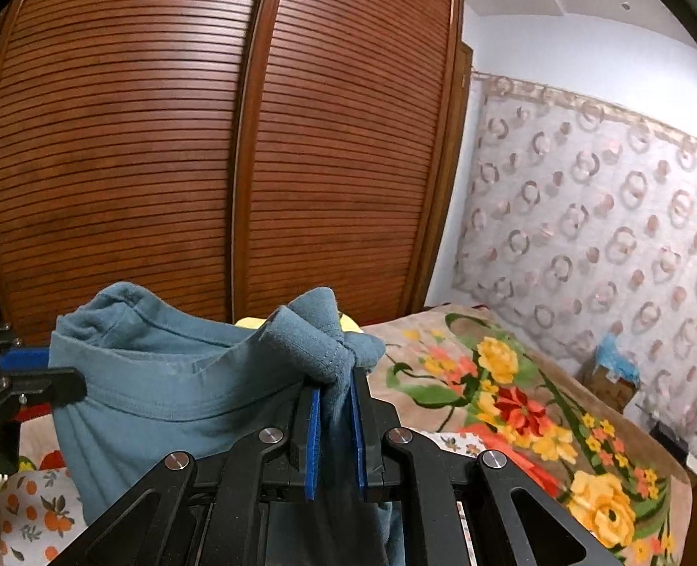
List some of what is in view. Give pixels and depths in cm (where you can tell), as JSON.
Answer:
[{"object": "pants", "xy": [177, 398], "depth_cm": 12.4}, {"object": "flowered blanket", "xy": [525, 398], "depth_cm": 78.9}, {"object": "box", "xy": [609, 382]}, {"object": "slatted wooden wardrobe", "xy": [187, 159], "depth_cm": 63.3}]

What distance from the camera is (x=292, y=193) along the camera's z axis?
808 millimetres

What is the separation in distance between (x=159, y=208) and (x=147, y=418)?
679 millimetres

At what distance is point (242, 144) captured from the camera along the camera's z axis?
26.45 inches

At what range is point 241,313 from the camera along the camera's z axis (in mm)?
862

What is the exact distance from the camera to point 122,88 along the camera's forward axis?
452 millimetres

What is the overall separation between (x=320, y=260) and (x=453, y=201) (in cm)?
136.2

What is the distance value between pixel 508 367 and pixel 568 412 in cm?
27.5

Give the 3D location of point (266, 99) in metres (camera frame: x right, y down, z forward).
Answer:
(-0.196, -0.461, 0.652)

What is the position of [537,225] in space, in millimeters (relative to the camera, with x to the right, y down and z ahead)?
(1123, -351, 1563)

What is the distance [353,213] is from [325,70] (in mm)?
453

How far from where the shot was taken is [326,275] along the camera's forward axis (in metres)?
0.991

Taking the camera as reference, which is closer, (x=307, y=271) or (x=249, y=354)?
(x=249, y=354)

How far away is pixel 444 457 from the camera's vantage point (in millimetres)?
68

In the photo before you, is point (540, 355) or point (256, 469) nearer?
point (256, 469)

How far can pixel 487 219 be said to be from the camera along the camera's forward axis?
184.9 cm

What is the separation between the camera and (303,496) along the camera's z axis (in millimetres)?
59

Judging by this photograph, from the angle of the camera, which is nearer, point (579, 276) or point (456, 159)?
point (579, 276)
